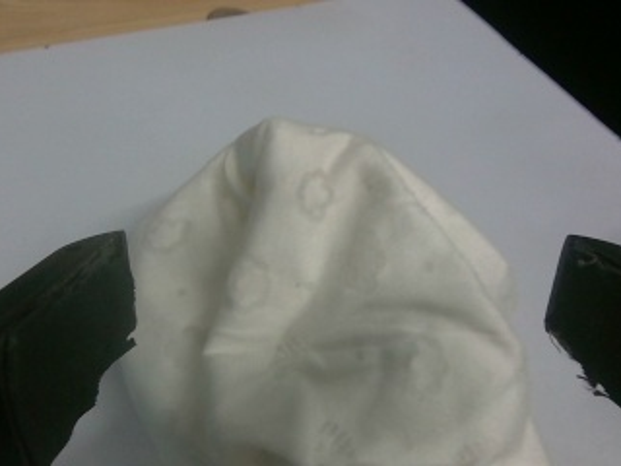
Please give distance of point <129, 177> from point <200, 296>. [mm] Roughly is fine. Number only. Answer: 104
what's the real distance point <130, 68> to point <72, 445>
[mm] Roughly is fine. Number only. Answer: 214
distance point <198, 364> and point <261, 78>
[mm] Roughly is fine. Number only. Answer: 216
How much deeper does point <129, 177> sit in the image than point <361, 329> in mm? Roughly is fine. Number only. Answer: 85
Tell me the distance from the viewpoint to point <200, 296>. [mm] Roughly is fine. Number only. Answer: 150
Please tell me the depth of point <261, 78> as seen from the camera. [mm] Roughly is fine. Number only. Answer: 292
Which has the lower depth value, point <198, 364> or point <130, 68>? Answer: point <198, 364>
camera to point <72, 445> distance pls
[mm] Roughly is fine. Number only. Answer: 154
